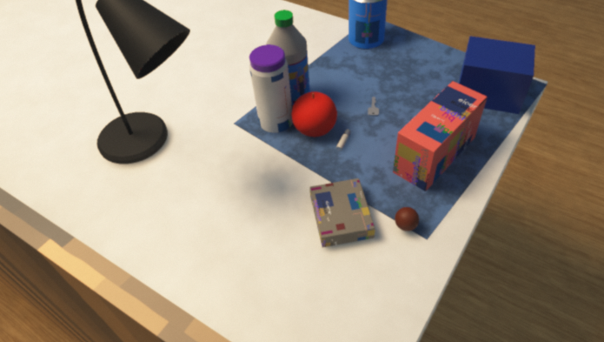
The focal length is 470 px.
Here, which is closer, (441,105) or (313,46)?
(441,105)

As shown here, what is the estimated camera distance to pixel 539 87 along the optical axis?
2.828 ft

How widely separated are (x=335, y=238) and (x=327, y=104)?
231 mm

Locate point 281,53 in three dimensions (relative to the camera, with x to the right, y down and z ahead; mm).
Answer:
(-32, -180, 732)

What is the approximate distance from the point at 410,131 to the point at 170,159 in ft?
1.306

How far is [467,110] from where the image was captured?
0.705 metres

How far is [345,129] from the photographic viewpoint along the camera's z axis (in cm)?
82.2

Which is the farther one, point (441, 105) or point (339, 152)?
point (339, 152)

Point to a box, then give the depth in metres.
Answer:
(341, 212), 0.676 metres

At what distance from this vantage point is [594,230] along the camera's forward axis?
1.566 metres

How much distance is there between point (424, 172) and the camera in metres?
0.696

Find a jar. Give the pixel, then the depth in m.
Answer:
[271, 87], 0.744 m

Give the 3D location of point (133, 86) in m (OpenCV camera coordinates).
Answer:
(-0.329, -0.165, 0.937)

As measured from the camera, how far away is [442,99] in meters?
0.723

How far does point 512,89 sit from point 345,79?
298 mm

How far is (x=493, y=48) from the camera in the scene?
31.77 inches

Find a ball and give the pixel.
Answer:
[407,218]

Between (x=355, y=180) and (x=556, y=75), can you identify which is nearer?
(x=355, y=180)

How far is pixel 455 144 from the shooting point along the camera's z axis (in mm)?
721

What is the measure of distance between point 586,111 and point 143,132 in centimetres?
183.0
